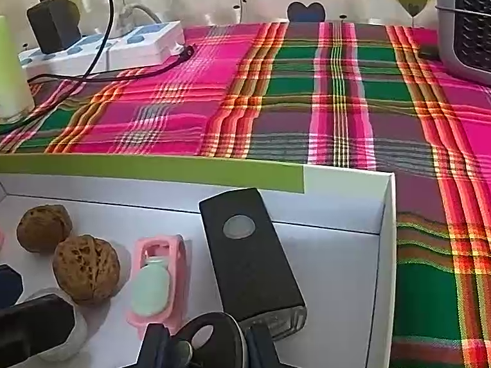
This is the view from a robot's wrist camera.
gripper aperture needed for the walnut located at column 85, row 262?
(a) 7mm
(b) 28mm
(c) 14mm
b
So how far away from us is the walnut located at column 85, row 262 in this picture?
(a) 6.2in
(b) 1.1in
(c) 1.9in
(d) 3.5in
a
